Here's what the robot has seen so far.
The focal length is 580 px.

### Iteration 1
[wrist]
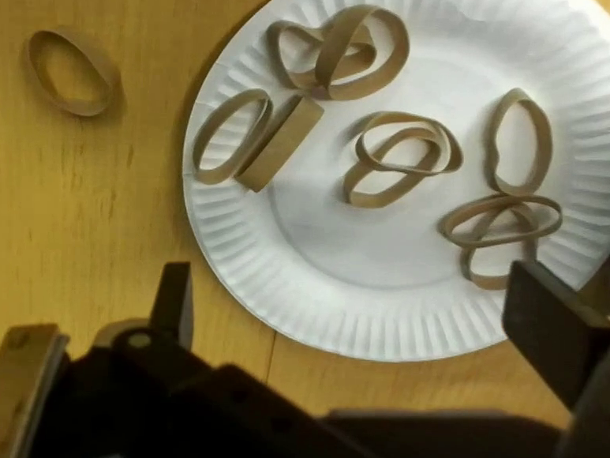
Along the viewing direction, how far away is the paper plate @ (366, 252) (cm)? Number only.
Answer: 33.6
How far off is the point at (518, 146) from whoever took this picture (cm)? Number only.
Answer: 30.1
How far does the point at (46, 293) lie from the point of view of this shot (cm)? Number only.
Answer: 36.1
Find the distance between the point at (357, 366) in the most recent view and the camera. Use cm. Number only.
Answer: 38.5

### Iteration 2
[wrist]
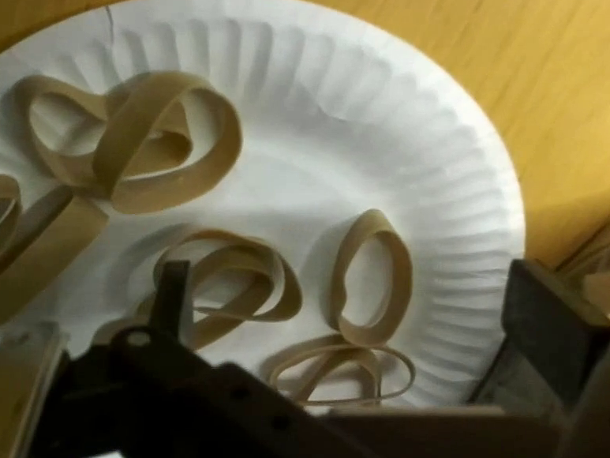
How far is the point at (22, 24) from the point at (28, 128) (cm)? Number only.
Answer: 2.9

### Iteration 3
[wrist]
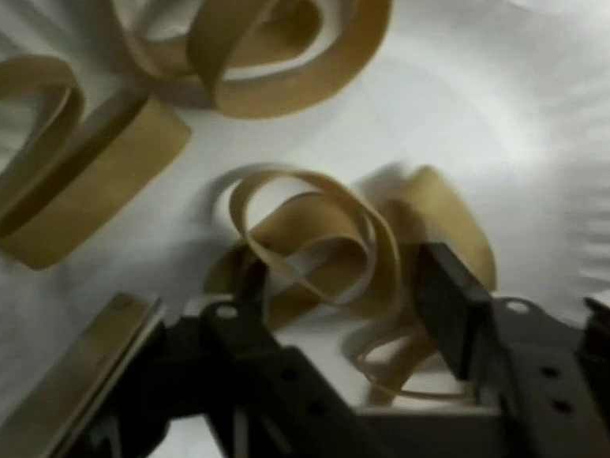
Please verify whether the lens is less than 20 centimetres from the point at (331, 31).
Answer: Yep.
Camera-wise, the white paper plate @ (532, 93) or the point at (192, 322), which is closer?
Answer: point at (192, 322)
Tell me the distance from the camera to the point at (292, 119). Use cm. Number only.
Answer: 14.1
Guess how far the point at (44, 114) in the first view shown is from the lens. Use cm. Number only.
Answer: 29.9
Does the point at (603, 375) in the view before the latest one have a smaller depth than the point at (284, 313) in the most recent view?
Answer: Yep.
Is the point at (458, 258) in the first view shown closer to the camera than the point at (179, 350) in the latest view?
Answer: Nope.
